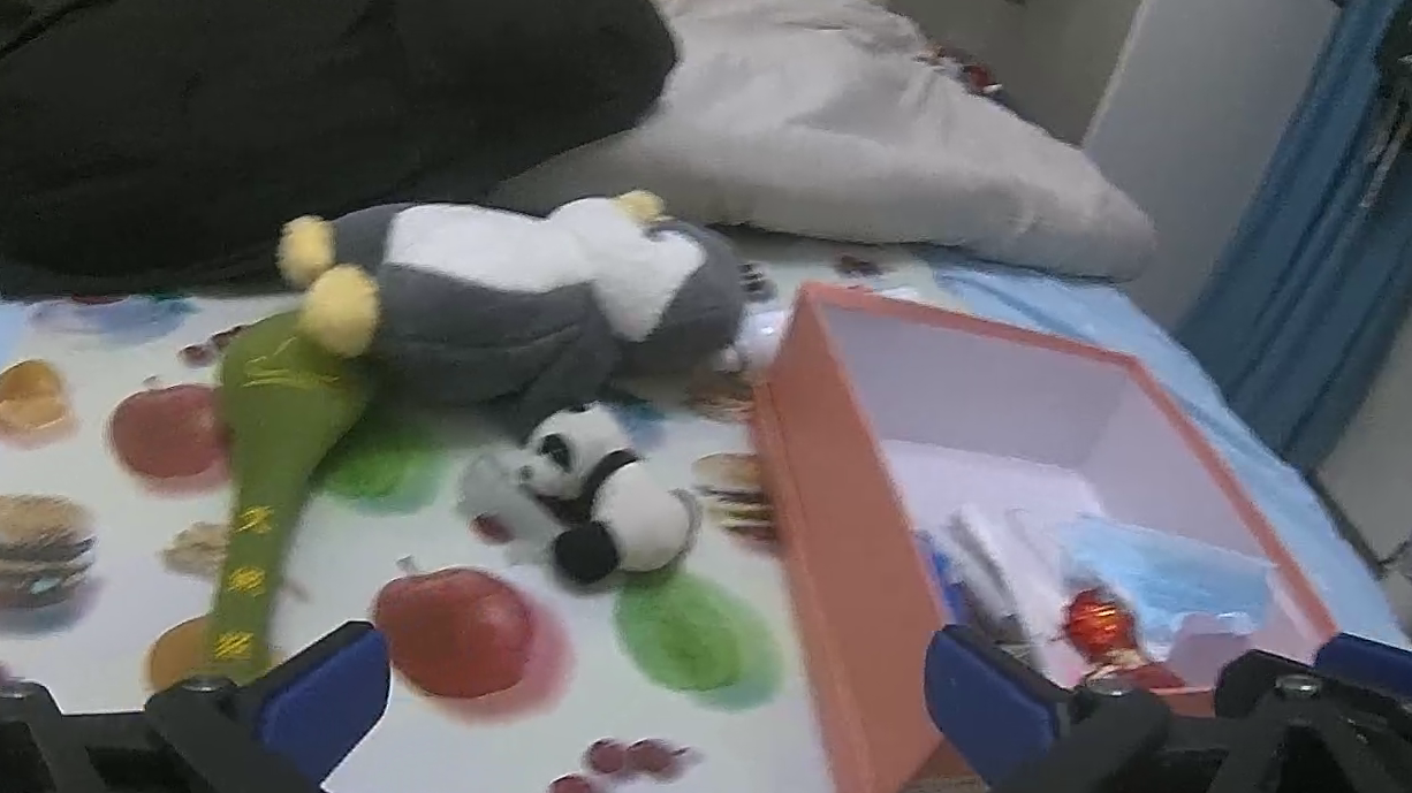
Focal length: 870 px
1. Does a push to the right in the image carry the small panda plush at x=625, y=523 toward or away from the black jacket at x=145, y=91?
Options: away from | toward
away from
2. To nest the small panda plush at x=625, y=523 onto the black jacket at x=145, y=91, which horizontal direction must the small panda plush at x=625, y=523 move as the camera sees it: right or left?
Options: left | right
left
